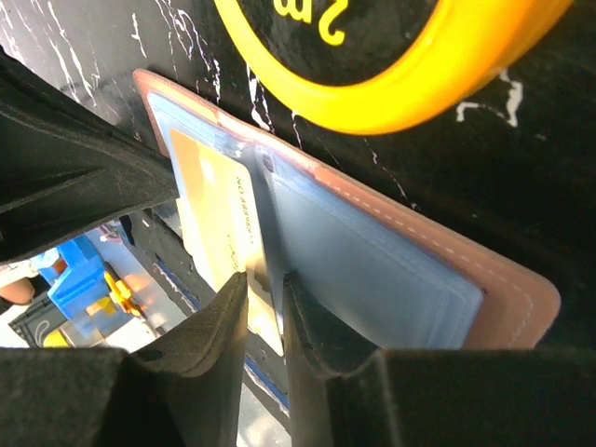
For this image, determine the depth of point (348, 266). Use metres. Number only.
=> 0.110
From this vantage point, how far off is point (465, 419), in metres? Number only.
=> 0.031
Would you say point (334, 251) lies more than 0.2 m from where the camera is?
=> no
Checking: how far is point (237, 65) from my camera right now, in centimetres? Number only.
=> 11.1
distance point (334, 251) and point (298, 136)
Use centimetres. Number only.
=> 3.3
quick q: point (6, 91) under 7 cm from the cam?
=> no
